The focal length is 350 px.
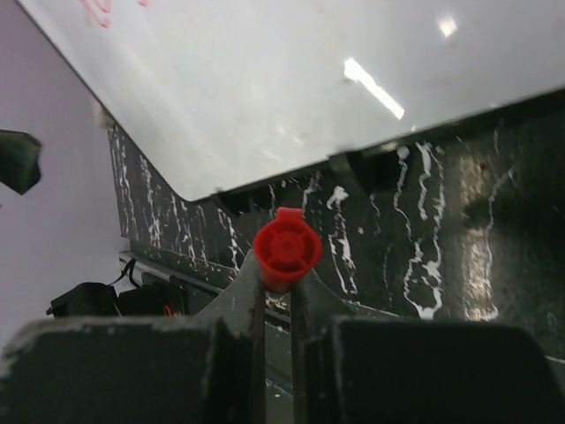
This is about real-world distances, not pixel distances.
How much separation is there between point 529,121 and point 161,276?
544mm

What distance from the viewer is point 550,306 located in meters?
0.153

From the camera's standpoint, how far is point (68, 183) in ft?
2.397

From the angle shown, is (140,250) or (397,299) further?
(140,250)

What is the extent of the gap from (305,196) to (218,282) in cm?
20.4

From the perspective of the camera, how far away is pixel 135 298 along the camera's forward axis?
1.740 feet

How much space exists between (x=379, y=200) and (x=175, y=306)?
1.336ft

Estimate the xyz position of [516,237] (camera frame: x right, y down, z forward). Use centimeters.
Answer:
(10.7, 1.0, 16.0)

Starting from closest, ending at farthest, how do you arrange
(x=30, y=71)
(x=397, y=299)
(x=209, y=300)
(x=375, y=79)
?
1. (x=375, y=79)
2. (x=397, y=299)
3. (x=209, y=300)
4. (x=30, y=71)

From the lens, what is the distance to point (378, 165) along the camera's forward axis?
20.9cm

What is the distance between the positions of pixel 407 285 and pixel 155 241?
1.572 feet

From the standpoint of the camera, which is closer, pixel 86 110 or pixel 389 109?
pixel 389 109

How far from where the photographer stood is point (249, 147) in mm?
241

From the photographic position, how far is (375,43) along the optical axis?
14.3 centimetres

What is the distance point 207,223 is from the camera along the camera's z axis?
417mm

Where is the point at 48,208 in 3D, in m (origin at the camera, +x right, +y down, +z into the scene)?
(-0.495, -0.014, 0.712)

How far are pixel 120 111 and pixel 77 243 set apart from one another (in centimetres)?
53.8

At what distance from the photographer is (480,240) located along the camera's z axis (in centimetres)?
17.3

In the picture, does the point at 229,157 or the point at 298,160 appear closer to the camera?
the point at 298,160

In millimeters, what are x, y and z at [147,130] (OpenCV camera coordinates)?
(-127, -79, 316)

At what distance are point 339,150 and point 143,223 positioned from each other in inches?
20.66

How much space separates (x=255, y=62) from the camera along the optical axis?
7.36 inches

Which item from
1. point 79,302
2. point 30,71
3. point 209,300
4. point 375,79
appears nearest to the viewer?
point 375,79
